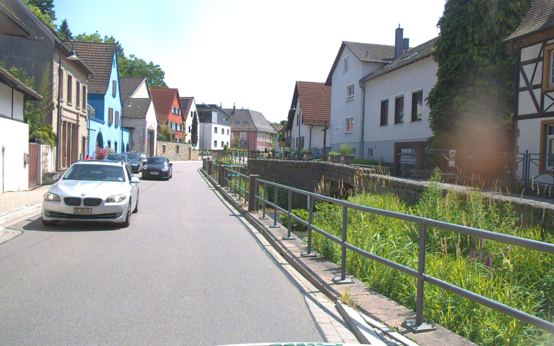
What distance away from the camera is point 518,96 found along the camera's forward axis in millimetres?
18726

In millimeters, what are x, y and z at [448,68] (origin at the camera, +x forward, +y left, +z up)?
(23240, -8309, 4826)

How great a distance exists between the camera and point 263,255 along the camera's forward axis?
7.98 m

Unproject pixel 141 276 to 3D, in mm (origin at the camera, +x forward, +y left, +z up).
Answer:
(6346, 1909, -1374)

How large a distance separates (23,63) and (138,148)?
35.6 meters

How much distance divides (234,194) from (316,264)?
14184 millimetres

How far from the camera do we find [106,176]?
13.9m

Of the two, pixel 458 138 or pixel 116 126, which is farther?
pixel 116 126

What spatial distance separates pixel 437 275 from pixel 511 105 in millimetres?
19040

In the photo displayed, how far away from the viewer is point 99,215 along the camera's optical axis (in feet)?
34.8

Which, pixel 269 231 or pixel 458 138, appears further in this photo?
pixel 458 138

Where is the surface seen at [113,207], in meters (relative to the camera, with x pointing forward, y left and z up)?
(10.63, 3.83, -0.80)

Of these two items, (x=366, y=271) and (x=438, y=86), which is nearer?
(x=366, y=271)

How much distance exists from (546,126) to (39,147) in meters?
21.9

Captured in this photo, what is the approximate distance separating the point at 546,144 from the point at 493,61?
541 centimetres

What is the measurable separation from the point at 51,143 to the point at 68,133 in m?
5.63

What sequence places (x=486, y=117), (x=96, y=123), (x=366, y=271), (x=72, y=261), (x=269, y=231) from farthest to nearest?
(x=96, y=123), (x=486, y=117), (x=269, y=231), (x=72, y=261), (x=366, y=271)

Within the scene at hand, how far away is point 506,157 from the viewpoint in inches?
763

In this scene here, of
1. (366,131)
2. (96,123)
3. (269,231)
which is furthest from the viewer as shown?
(96,123)

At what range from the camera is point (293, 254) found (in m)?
7.83

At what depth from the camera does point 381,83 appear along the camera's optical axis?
34336 millimetres

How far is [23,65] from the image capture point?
24452 millimetres

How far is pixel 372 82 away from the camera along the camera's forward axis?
36.2 m
